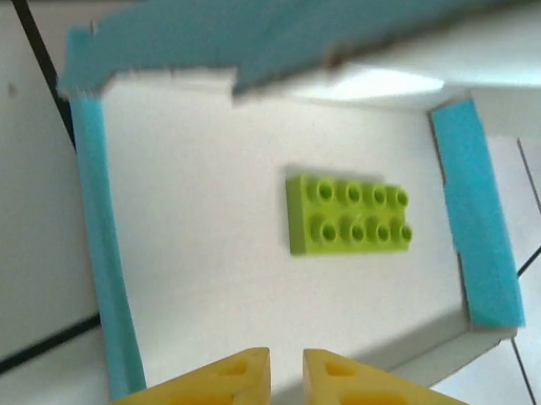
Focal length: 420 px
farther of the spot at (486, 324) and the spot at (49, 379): The spot at (486, 324).
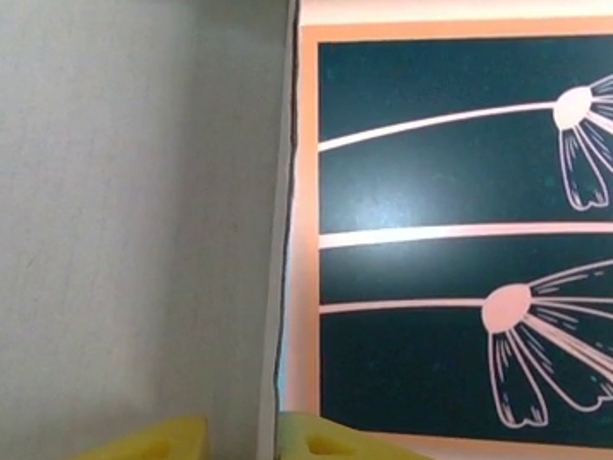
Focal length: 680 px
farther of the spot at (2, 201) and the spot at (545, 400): The spot at (545, 400).
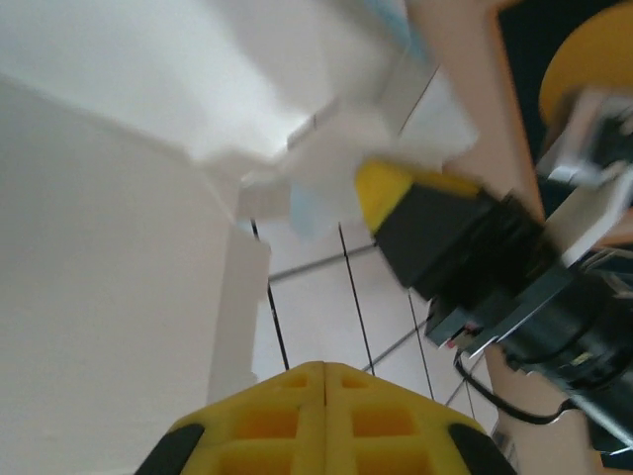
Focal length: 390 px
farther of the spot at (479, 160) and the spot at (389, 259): The spot at (479, 160).
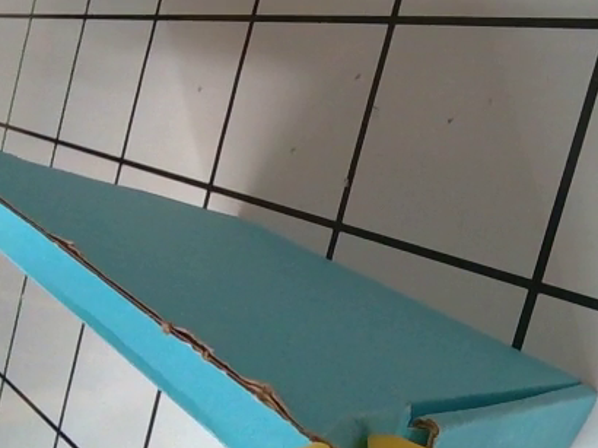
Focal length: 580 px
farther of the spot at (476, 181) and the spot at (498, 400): The spot at (476, 181).
